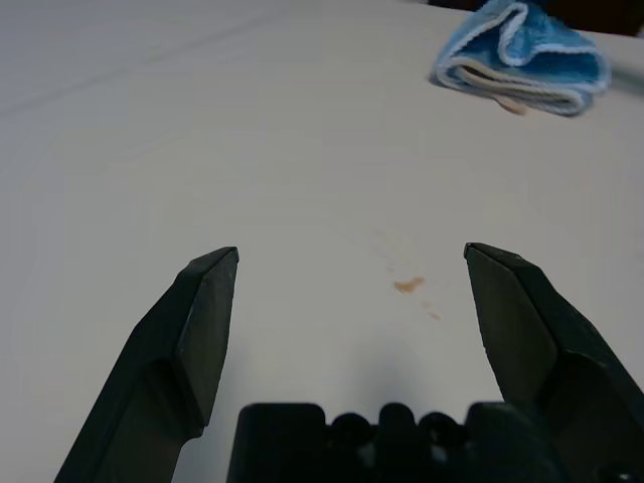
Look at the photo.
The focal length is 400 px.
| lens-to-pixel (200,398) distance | 3.4 in |
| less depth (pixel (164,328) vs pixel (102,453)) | Pixel (102,453) |
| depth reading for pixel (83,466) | 2.3 in |
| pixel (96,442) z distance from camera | 2.5 in |
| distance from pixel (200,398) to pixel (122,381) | 0.8 in |
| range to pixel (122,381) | 2.8 in |
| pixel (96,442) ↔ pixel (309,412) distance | 1.4 in |
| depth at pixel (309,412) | 2.4 in |
